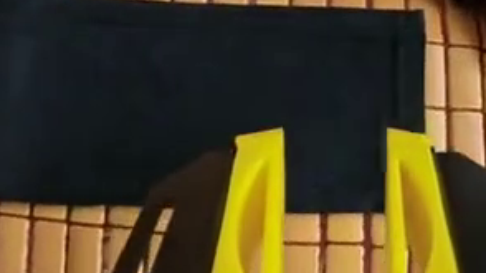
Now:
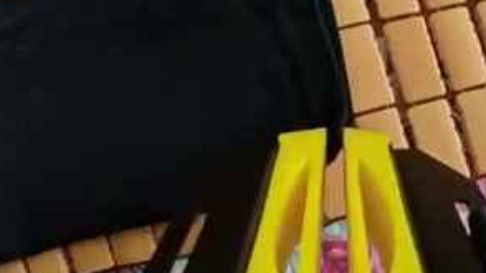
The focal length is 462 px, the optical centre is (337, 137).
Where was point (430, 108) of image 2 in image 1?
out of view
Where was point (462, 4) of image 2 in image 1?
out of view
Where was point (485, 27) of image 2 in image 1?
out of view
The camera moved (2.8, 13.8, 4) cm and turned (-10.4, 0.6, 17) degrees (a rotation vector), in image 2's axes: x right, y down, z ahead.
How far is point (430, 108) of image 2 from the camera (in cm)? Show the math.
Match in image 1: out of view, so can't triangulate
Depth by eye: about 21.2 cm
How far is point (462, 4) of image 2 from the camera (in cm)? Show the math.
Match in image 1: out of view, so can't triangulate
Depth by eye: about 21.8 cm
